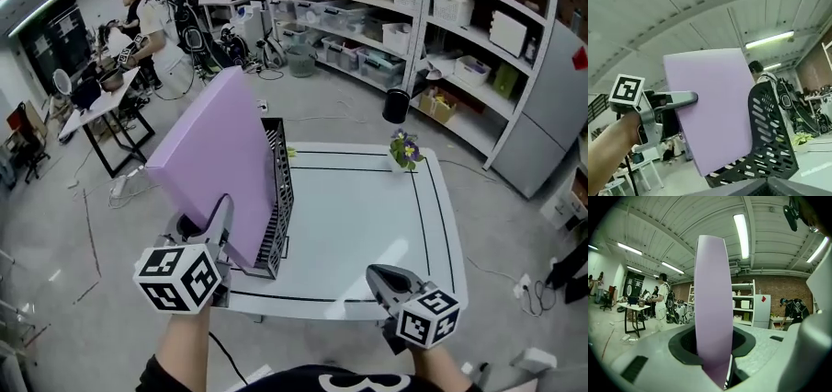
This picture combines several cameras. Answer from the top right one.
[request] For the spot at pixel [778, 17] and the file holder at [771, 131], how much farther from the camera is the first?
[reply] Roughly 243.6 cm farther from the camera.
[request] For the spot at pixel [797, 8] and the folder at [710, 108], how much farther from the camera is the first?
[reply] Roughly 206.3 cm farther from the camera.
[request] For the spot at pixel [831, 3] and the spot at pixel [702, 82], how much farther from the camera is the first?
[reply] Roughly 166.5 cm farther from the camera.
[request] For the spot at pixel [819, 117] and the spot at pixel [726, 137], how much farther from the camera is the first?
[reply] Roughly 199.8 cm farther from the camera.
[request] the depth at the spot at pixel [719, 133]?
[reply] Somewhere near 34.2 cm.
